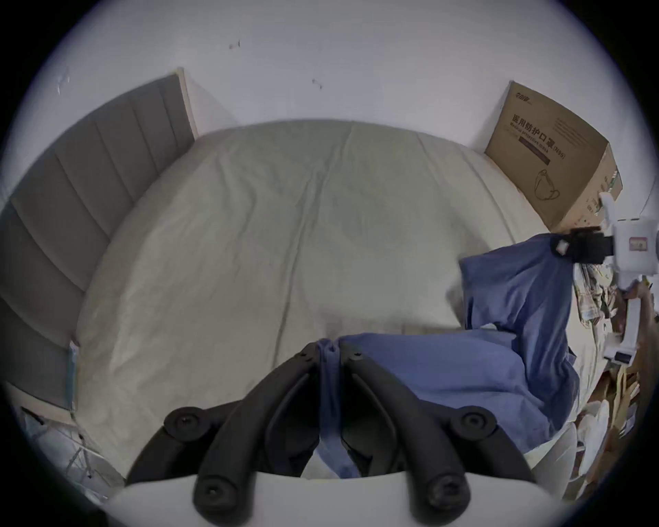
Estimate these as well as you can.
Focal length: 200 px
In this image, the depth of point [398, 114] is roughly 0.662m.
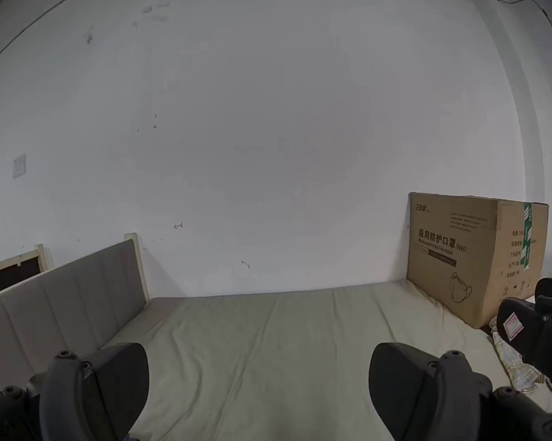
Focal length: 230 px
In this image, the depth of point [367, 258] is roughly 1.182m.
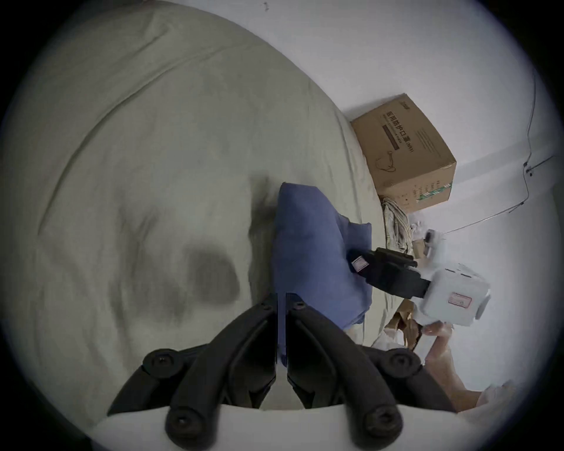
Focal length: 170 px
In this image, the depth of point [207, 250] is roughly 0.122m.
